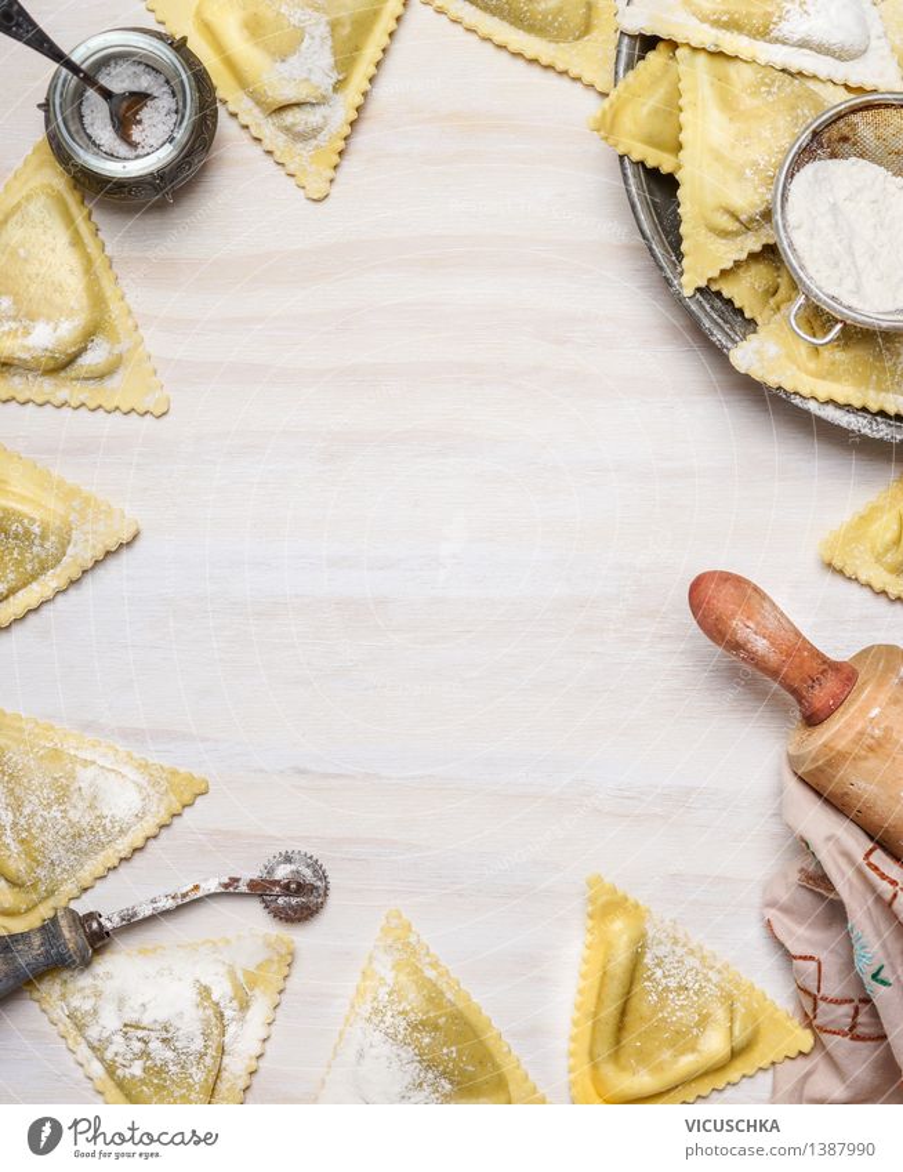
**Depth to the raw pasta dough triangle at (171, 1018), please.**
82.9 cm.

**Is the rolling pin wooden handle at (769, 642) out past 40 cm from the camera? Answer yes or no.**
yes

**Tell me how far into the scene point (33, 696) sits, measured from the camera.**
The depth is 85.0 cm.

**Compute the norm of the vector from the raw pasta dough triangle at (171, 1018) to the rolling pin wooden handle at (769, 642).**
It comes to 33.8 cm.

